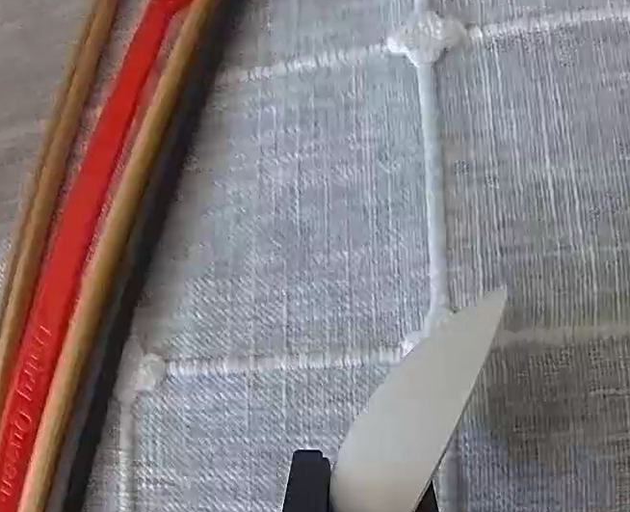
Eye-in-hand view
Now determine: the surface at (61, 179) or the surface at (467, 197), which is farther from the camera? Answer in JSON.
Answer: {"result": "surface at (61, 179)"}
How far back from the lens is the surface at (550, 43) in centimetres? Answer in JSON.
Answer: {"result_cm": 14.5}
How far away does the surface at (54, 135) sit from the point where this was shot in centimetres? Answer in JSON.
Answer: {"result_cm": 18.2}
